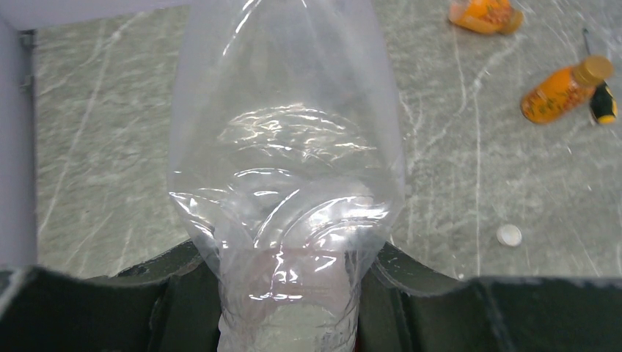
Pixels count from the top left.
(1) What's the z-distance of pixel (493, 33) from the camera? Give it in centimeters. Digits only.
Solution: 58.5
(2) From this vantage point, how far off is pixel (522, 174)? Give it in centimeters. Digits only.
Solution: 51.0
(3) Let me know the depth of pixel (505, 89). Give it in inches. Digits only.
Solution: 21.8
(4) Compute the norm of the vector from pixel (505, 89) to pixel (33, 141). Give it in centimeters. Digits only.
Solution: 79.4
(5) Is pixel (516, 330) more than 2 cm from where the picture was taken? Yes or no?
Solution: Yes
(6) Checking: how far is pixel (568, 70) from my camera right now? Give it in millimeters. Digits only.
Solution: 457
